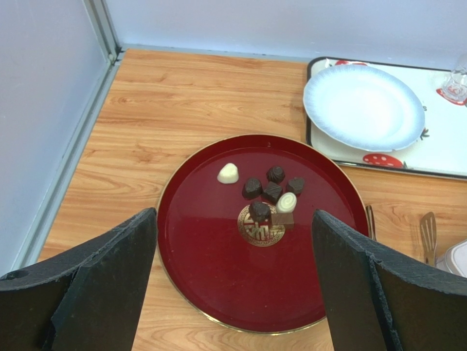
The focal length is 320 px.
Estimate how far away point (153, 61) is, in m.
0.659
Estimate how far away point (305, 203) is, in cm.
48.8
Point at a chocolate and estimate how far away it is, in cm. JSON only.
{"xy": [252, 190], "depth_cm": 47.9}
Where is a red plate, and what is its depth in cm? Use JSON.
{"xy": [247, 282], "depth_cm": 42.4}
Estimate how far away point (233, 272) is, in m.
0.430
